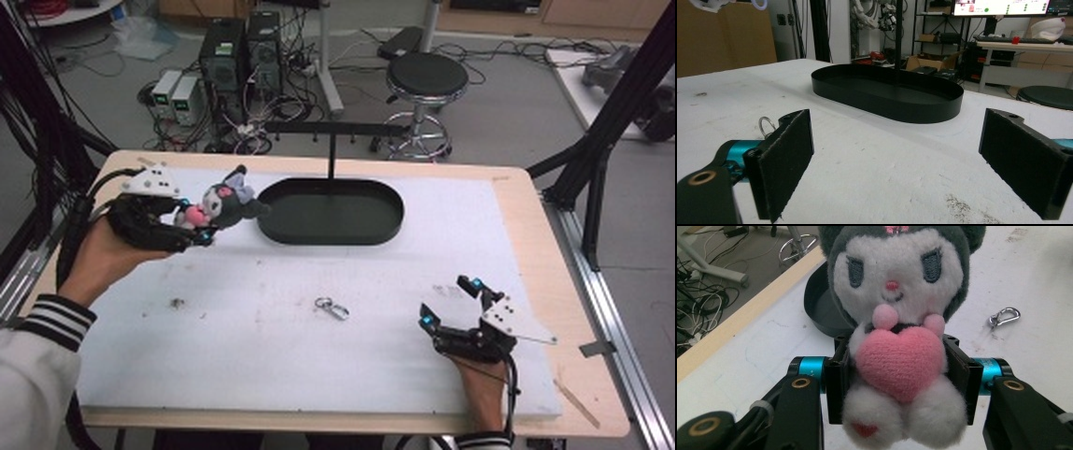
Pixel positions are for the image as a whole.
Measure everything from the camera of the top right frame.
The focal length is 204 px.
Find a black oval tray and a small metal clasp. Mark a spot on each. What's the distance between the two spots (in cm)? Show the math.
Black oval tray: pixel (887, 91), depth ≈ 39.1 cm
Small metal clasp: pixel (766, 125), depth ≈ 27.0 cm
Difference across the image ≈ 17.9 cm
Depth difference = 39.1 - 27.0 = 12.1 cm
Straight-line distance = √(difference across the image² + depth difference²) = √(17.9² + 12.1²) = 21.6 cm
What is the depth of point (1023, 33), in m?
1.468
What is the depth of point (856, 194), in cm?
16.5
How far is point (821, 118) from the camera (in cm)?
29.2
